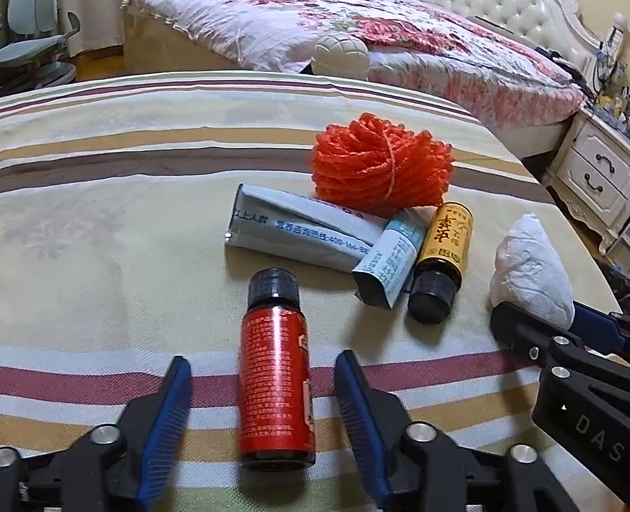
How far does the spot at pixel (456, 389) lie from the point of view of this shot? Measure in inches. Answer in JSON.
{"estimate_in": 5.2}

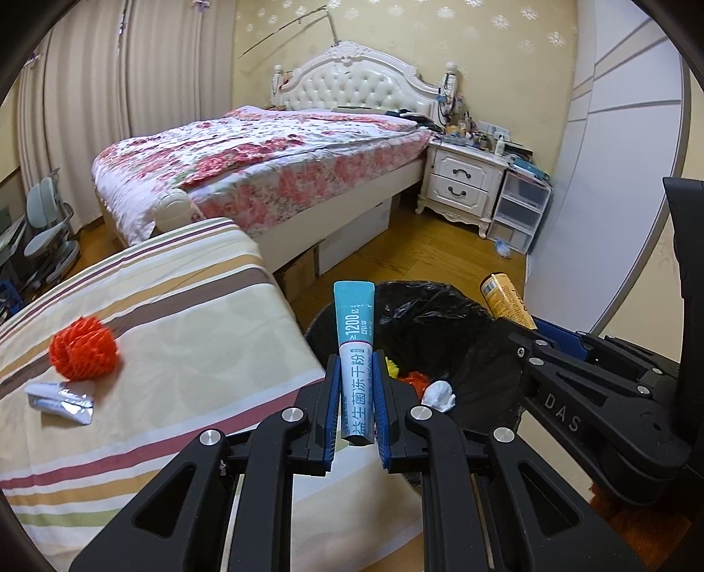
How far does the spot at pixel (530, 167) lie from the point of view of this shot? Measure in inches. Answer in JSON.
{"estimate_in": 50.7}

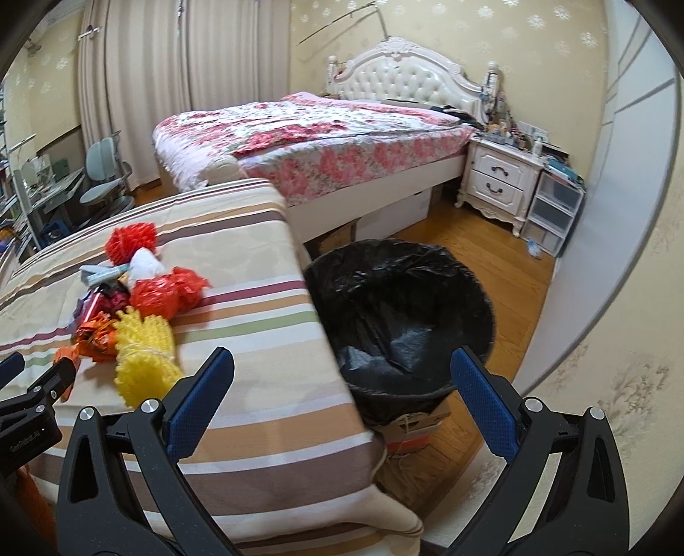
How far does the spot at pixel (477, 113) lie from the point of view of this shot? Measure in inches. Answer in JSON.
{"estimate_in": 61.7}

